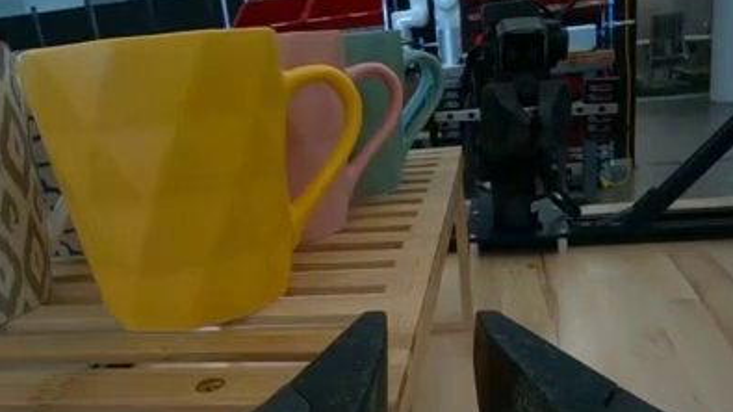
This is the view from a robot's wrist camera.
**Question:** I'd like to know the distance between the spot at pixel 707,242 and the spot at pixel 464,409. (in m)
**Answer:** 0.448m.

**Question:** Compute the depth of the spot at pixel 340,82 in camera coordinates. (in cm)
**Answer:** 24.3cm.

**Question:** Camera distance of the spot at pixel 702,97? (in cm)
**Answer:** 445.6cm.

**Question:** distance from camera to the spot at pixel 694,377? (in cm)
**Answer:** 43.5cm.

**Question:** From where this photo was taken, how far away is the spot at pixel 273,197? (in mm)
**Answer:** 217mm.

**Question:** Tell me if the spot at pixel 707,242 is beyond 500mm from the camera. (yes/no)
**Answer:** Yes.

